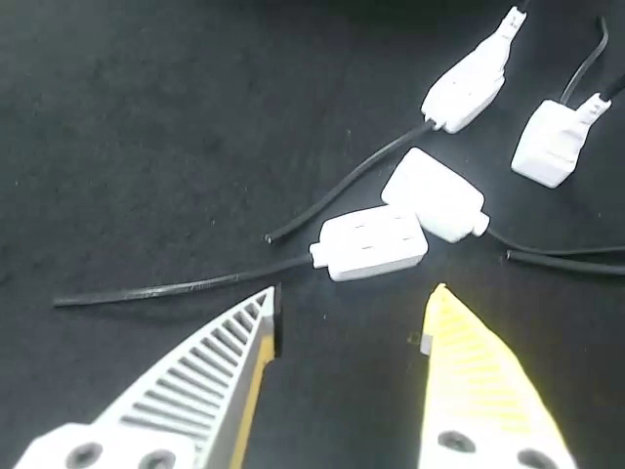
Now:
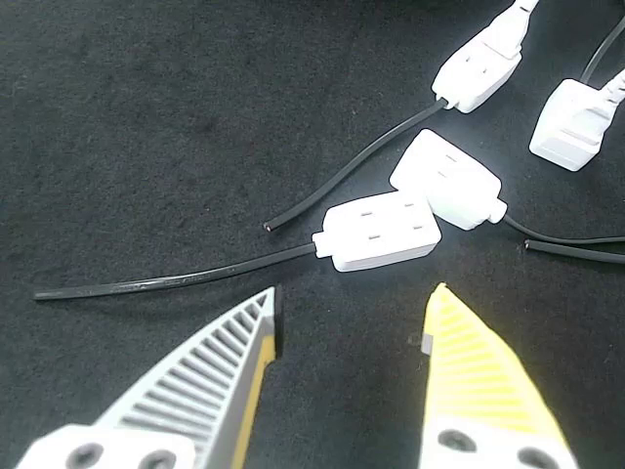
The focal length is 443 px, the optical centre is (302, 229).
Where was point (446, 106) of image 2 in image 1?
[434, 126]
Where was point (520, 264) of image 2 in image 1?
[503, 273]
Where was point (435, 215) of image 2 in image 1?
[422, 228]
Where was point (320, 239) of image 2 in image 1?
[317, 250]
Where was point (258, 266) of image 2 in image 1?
[260, 274]
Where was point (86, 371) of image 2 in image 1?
[102, 371]
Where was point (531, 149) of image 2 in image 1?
[513, 167]
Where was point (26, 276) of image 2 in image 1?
[46, 283]
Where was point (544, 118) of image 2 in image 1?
[525, 138]
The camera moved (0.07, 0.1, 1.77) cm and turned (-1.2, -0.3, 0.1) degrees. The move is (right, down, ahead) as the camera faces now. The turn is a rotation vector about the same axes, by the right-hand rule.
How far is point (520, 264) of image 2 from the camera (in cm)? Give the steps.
Match in image 1: (503, 273)
Lens distortion: small
Without the rotation = (503, 273) rotated by (1.2, 0.3, -0.1) degrees = (505, 263)
Shift in x = 505 − 520 = -15 px
Pixels from centre = 505 − 302 = 203 px
Depth = (focal length × move right − pixels from centre × move ahead) / shift = (443 × 0.07 − 203 × 1.77) / (-15) = (31.01 − 359.31) / (-15) = -328.3 / (-15) = 21.9 cm
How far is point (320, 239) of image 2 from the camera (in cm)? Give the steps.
Match in image 1: (317, 250)
Lens distortion: small
Without the rotation = (317, 250) rotated by (1.2, 0.3, -0.1) degrees = (319, 241)
Shift in y = 241 − 239 = 2 px, too small to triangulate
Depth by eye ≈ 20.3 cm
